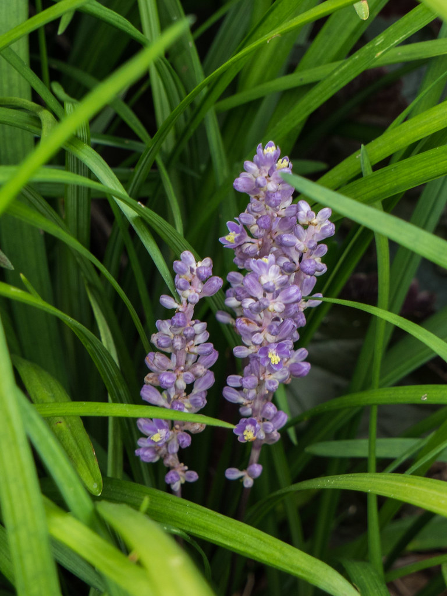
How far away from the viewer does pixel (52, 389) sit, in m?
It's roughly 0.298 m from the lens.

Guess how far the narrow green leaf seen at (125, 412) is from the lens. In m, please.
Close to 0.247 m.

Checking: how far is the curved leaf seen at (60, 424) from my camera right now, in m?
Close to 0.269 m.

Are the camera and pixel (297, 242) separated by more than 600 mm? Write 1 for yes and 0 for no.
0

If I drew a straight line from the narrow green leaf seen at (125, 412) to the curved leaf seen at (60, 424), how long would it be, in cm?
roughly 3.5 cm

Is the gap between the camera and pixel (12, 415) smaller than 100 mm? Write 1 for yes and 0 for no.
0

